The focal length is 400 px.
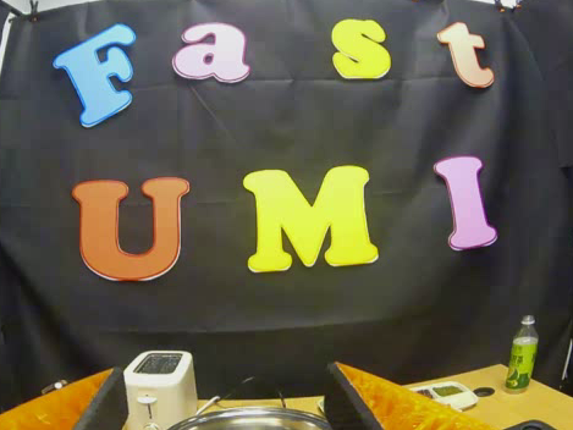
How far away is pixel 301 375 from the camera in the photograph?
0.931m

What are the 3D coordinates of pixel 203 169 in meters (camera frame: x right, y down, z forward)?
(-0.214, -0.135, 0.990)

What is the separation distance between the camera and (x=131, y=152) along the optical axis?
0.964 metres

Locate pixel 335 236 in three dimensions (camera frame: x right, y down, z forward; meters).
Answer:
(0.128, 0.063, 1.005)

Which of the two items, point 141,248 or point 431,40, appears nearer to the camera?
point 141,248

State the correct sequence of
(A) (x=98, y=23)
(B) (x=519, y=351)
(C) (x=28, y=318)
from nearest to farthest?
(B) (x=519, y=351)
(C) (x=28, y=318)
(A) (x=98, y=23)

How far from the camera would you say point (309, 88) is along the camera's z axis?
1.047 meters

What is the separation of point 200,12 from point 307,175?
663 millimetres

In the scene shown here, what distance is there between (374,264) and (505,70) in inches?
34.75

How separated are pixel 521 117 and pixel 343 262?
0.794 m

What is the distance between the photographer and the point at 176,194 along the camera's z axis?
0.969m

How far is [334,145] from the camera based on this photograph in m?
1.039

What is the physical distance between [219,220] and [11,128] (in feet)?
2.238

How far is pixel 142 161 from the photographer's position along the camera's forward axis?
966 mm

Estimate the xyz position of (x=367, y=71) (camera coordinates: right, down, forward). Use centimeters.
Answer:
(25.2, -47.9, 107.7)

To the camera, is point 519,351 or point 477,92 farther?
point 477,92

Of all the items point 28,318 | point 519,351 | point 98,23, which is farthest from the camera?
point 98,23

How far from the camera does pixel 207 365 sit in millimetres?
901

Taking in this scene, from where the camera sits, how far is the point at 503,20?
1.162 meters

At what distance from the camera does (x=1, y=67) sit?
91.5cm

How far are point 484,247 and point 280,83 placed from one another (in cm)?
78.2

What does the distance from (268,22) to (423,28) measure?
52.3cm

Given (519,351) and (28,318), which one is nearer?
(519,351)
